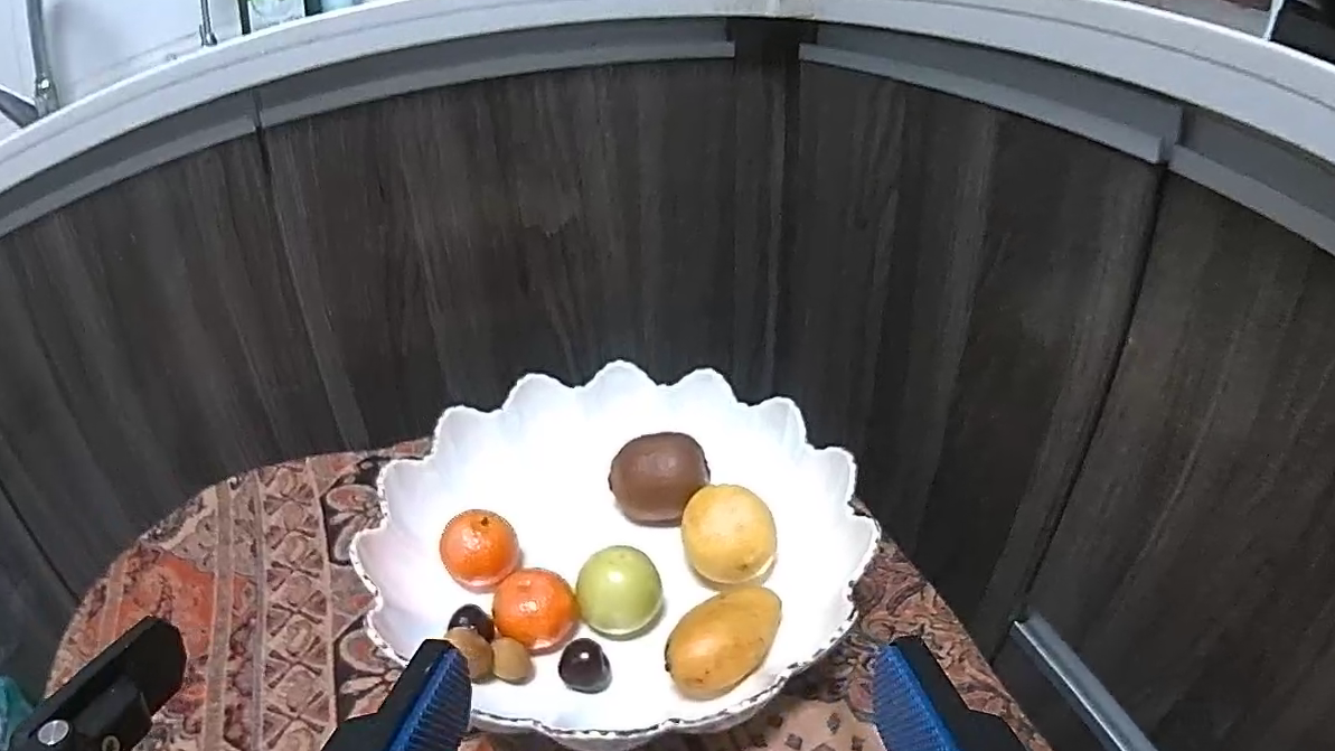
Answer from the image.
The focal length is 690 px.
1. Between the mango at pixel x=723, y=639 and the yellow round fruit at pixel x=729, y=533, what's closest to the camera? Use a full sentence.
Between the mango at pixel x=723, y=639 and the yellow round fruit at pixel x=729, y=533, the lens is nearest to the mango.
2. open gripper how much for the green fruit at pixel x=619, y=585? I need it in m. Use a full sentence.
For the green fruit at pixel x=619, y=585, the width is 0.046 m.
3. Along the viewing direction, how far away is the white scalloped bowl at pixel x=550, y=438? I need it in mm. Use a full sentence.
The camera sees the white scalloped bowl at pixel x=550, y=438 at a depth of 465 mm.
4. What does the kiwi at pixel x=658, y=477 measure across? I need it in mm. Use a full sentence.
A grasp on the kiwi at pixel x=658, y=477 requires a jaw opening of about 62 mm.
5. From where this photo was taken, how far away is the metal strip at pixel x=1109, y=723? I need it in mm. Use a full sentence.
Looking through the camera, the metal strip at pixel x=1109, y=723 is about 370 mm away.
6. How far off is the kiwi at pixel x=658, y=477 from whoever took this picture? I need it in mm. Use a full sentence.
The distance between the lens and the kiwi at pixel x=658, y=477 is 418 mm.
